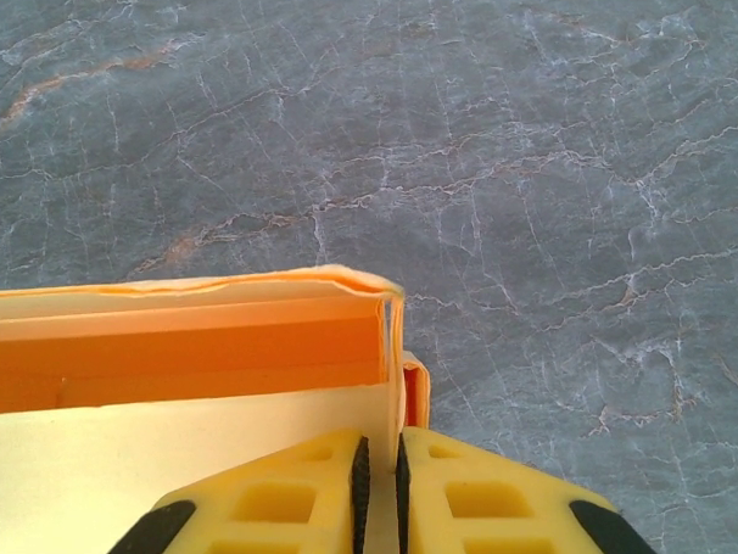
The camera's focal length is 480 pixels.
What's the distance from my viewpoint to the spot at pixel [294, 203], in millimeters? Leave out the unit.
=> 215
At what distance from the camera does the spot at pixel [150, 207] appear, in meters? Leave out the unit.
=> 0.218
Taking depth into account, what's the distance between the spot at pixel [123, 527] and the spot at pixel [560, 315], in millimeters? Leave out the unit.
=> 170
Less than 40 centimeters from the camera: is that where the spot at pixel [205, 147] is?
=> yep
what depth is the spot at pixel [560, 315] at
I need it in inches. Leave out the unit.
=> 7.9
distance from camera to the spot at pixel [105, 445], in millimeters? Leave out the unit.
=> 98
